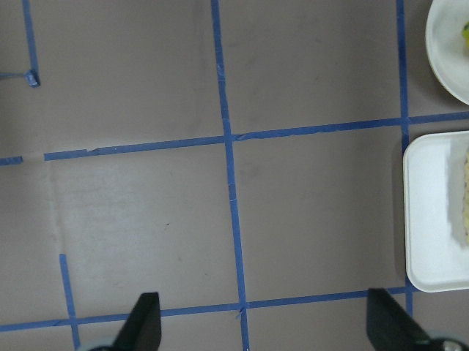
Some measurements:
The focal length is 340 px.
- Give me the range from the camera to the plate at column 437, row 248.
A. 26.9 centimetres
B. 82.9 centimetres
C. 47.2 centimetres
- C.
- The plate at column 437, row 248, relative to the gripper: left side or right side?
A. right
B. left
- A.
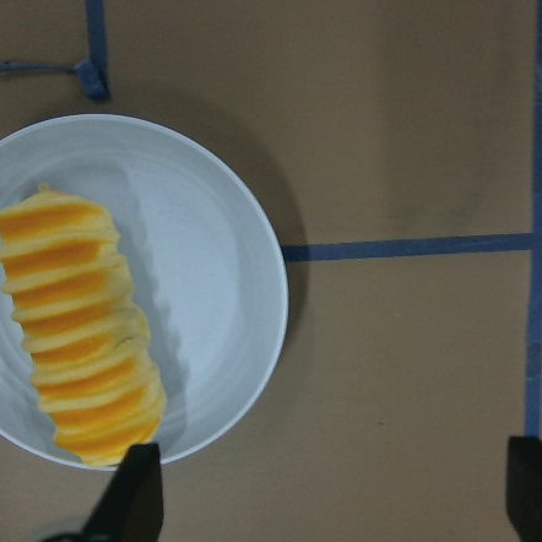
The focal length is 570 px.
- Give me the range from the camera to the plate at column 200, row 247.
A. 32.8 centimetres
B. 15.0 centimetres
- A.
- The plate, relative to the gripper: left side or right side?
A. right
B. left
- B.
